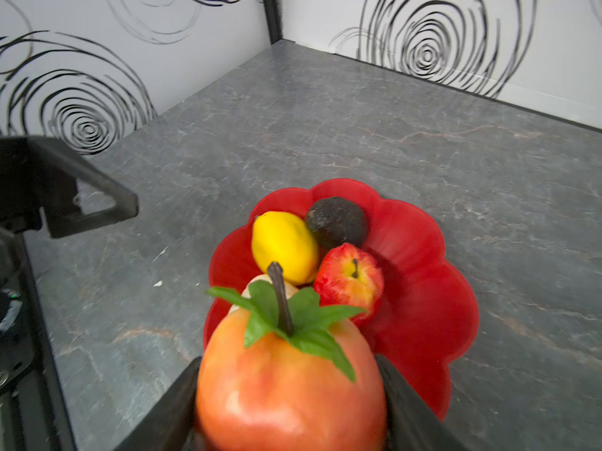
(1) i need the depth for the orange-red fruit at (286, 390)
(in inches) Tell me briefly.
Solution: Looking through the camera, the orange-red fruit at (286, 390) is about 2.5 inches away.
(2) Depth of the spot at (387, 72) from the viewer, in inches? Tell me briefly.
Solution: The camera sees the spot at (387, 72) at a depth of 21.0 inches.
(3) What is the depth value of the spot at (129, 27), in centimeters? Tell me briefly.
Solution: Along the camera's viewing axis, the spot at (129, 27) is 50.3 centimeters out.
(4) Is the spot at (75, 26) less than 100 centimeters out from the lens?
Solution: yes
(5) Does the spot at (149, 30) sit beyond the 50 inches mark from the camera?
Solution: no
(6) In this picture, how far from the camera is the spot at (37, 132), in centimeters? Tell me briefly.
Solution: The spot at (37, 132) is at a depth of 47.5 centimeters.
